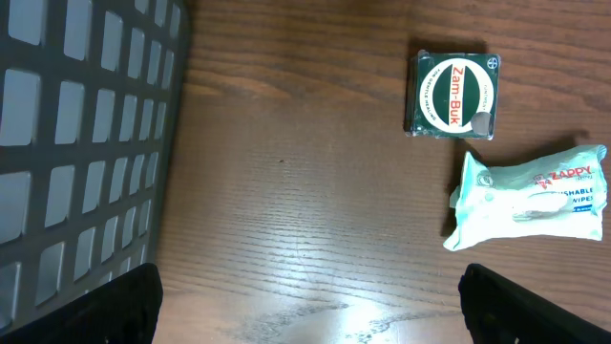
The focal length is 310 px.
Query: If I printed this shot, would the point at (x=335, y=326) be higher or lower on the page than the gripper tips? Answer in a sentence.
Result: The point at (x=335, y=326) is lower in the shot.
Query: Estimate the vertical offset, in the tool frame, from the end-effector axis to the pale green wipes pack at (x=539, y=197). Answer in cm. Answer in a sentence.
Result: The TCP, moving up or down in the end effector's frame to center on the pale green wipes pack at (x=539, y=197), needs to go 4.3 centimetres down.
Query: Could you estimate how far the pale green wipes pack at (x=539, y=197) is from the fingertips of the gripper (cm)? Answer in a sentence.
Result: The gap from the gripper tips to the pale green wipes pack at (x=539, y=197) is around 21.5 centimetres.
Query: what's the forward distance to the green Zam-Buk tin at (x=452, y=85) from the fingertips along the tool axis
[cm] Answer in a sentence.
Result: Measured along the approach axis, the fingertips are short of the green Zam-Buk tin at (x=452, y=85) by 16.7 centimetres.
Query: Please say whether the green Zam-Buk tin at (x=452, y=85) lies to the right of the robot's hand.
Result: Yep
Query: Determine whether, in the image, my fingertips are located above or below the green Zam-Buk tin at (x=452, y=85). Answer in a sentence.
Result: The fingertips appear below the green Zam-Buk tin at (x=452, y=85) in the image.
